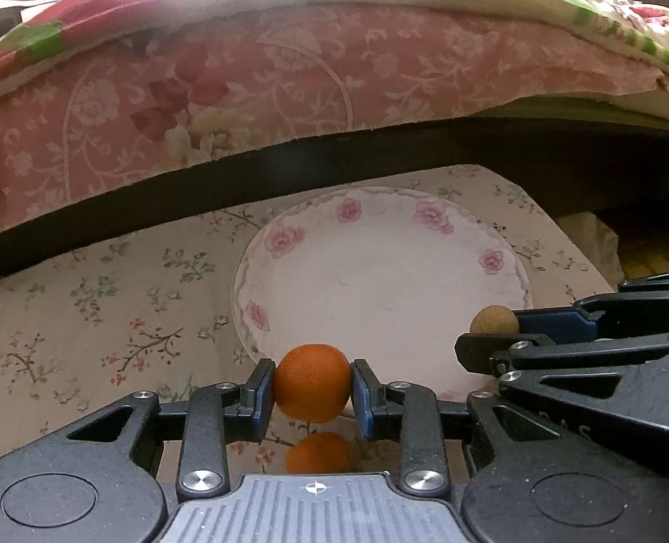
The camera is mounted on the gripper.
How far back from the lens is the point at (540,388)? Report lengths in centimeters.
Maybe 9.0 cm.
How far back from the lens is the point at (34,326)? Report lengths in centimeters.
Maybe 23.3 cm.
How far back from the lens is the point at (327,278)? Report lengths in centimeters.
Maybe 25.7 cm.
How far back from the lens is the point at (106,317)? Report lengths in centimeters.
Maybe 24.4 cm.
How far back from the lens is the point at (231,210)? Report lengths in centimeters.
Maybe 31.8 cm.
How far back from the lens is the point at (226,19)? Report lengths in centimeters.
Maybe 24.6 cm.
